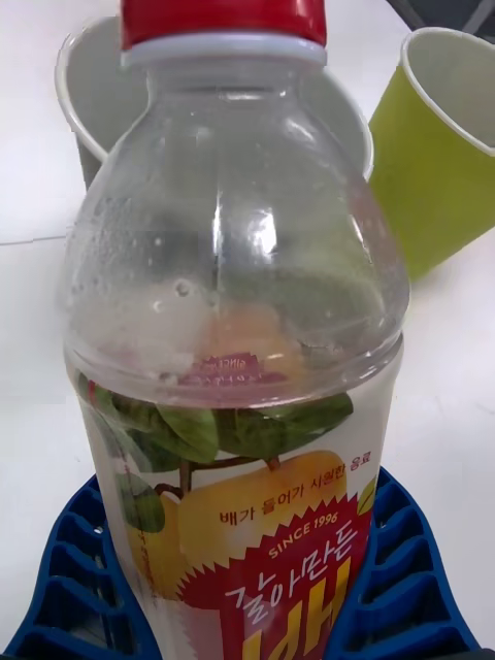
Operator: Camera-to-point at (358,87) range?
Robot: 754 mm
Operator: From where the camera is, is the point at (413,304) the more distant one compared to the point at (401,93)? (yes/no)
Robot: Yes
Operator: Is the point at (462,605) nearer than 700 mm to the camera or not? (yes/no)
Robot: Yes
Operator: Camera-to-point at (42,427) range?
Robot: 348 mm
Operator: Of the two, the point at (112,52) and the point at (410,197), which is closest to the camera?
Robot: The point at (112,52)
Operator: Not the pixel distance, the real one: how far is the point at (358,87) from the point at (410,197)?
Robot: 485 mm
